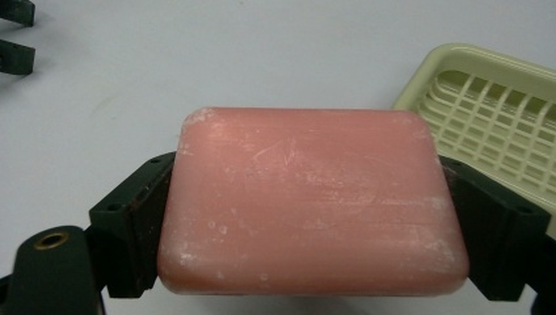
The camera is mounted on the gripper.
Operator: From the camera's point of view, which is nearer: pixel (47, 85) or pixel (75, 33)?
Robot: Pixel (47, 85).
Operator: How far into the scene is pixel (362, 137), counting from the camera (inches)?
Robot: 3.1 in.
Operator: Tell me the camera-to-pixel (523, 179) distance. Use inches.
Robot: 5.2 in.
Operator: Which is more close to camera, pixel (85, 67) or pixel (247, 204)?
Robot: Pixel (247, 204).
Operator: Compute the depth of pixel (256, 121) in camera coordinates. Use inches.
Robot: 3.2 in.
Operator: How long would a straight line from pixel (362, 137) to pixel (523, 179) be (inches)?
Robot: 4.3 in.
